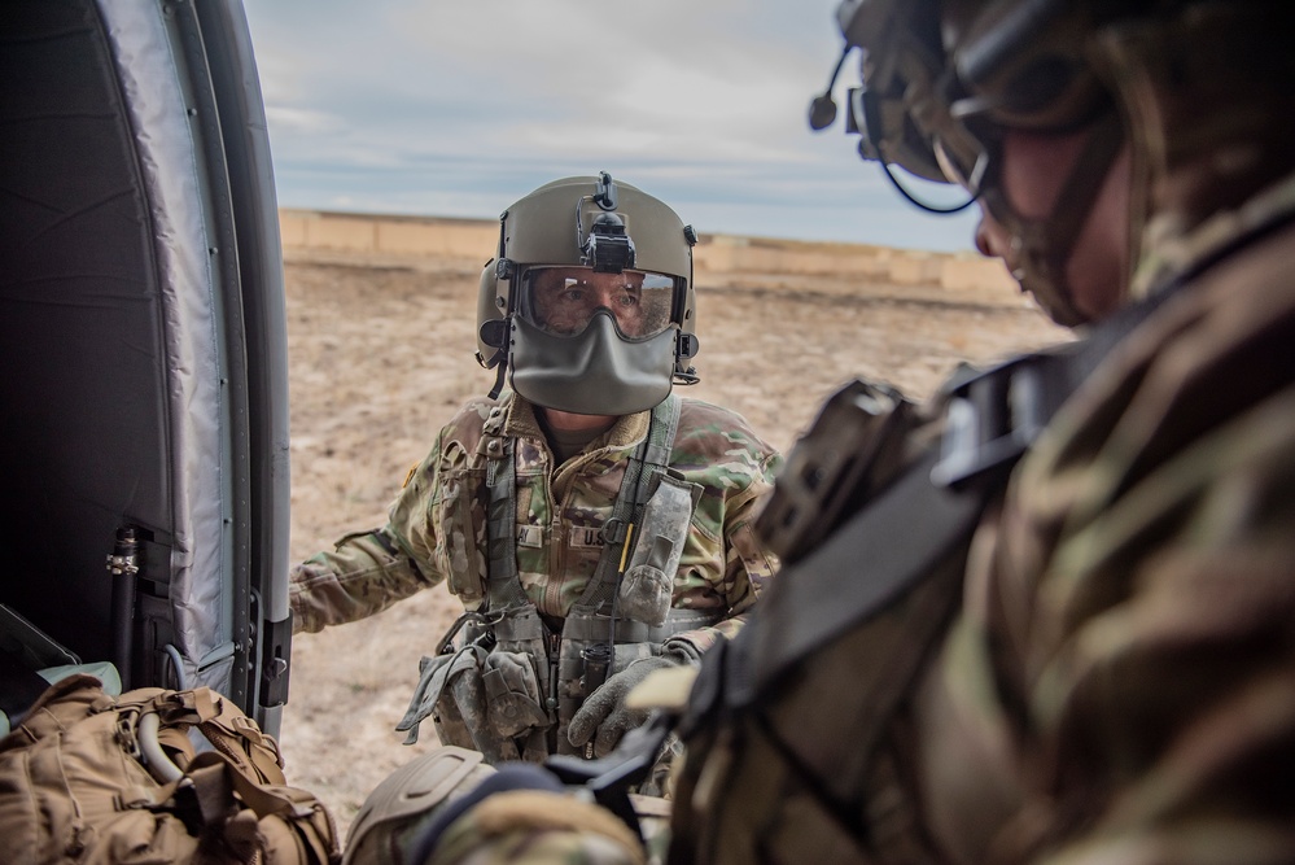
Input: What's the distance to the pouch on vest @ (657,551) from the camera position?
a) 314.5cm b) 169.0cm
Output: b
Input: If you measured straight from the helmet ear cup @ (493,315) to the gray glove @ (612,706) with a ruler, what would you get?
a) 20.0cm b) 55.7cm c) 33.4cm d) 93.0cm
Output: b
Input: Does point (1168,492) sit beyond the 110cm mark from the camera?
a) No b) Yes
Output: a
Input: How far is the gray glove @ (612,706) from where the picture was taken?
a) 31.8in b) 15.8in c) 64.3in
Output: c
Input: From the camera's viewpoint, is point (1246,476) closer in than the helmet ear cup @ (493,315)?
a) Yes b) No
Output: a
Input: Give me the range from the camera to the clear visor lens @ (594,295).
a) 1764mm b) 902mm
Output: a
